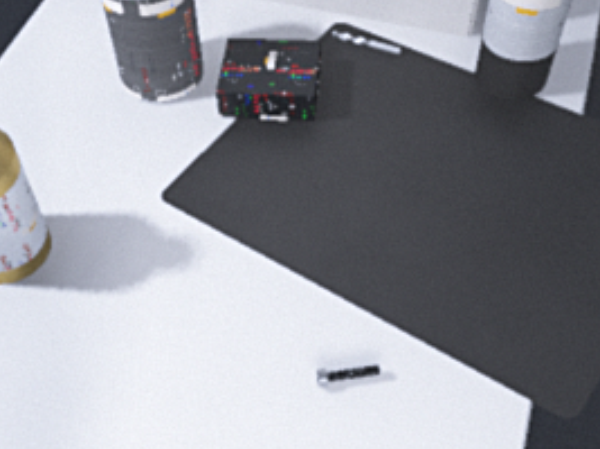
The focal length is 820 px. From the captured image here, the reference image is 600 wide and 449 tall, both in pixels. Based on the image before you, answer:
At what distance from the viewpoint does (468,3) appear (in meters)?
0.74

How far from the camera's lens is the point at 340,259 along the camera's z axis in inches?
23.84

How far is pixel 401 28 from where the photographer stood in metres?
0.78

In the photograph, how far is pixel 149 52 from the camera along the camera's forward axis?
2.209 feet

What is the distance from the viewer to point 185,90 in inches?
28.14

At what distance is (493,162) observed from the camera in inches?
26.21
